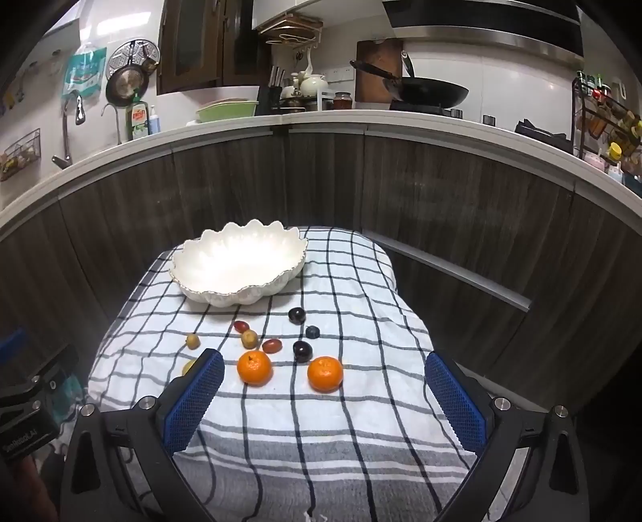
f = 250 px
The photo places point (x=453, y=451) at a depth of 0.195 m.
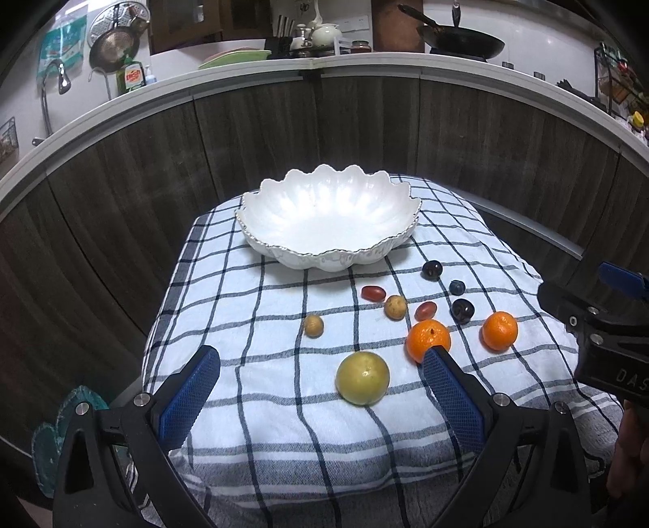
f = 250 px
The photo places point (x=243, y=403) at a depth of 0.210 m.
